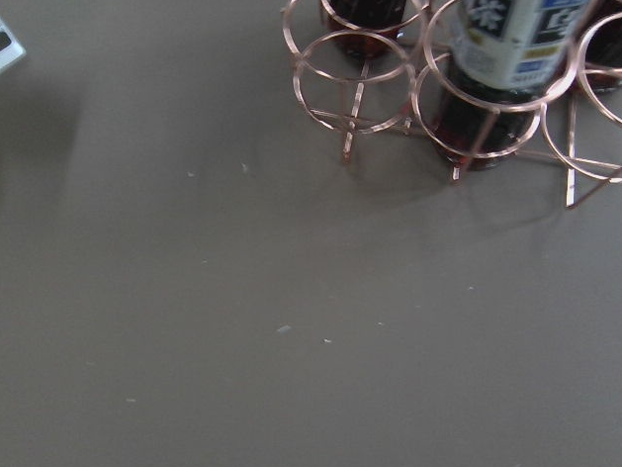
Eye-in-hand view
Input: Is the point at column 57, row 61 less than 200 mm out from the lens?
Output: No.
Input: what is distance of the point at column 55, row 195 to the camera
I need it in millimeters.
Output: 392 mm.
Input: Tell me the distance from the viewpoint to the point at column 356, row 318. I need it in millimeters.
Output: 348 mm.
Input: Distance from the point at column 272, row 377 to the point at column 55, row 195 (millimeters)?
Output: 240 mm.
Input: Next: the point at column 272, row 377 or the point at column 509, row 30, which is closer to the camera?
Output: The point at column 509, row 30.
